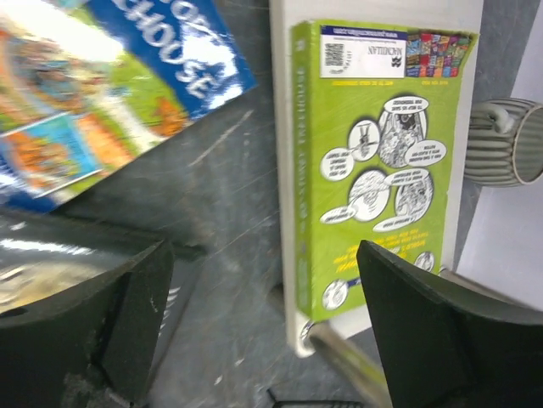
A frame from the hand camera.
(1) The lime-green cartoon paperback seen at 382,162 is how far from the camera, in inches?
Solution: I'd say 9.1 inches.
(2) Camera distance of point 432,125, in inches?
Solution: The depth is 9.6 inches.
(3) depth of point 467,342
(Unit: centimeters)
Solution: Maybe 6.9 centimeters.
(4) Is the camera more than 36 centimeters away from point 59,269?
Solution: No
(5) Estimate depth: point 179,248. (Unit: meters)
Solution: 0.227 meters, roughly.
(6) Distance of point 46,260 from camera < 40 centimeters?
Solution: Yes
